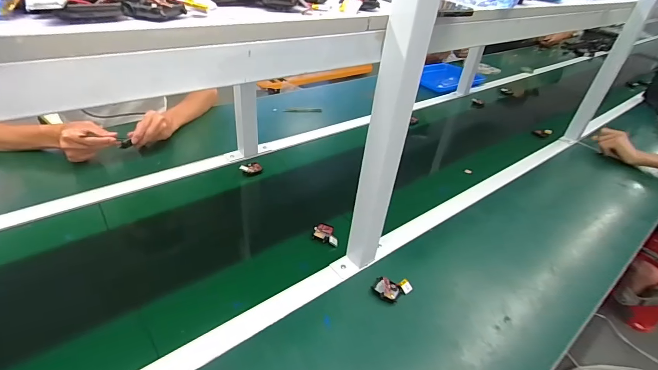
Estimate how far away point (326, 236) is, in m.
0.694
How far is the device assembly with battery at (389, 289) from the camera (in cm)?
59.2
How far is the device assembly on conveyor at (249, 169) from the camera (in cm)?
86.1
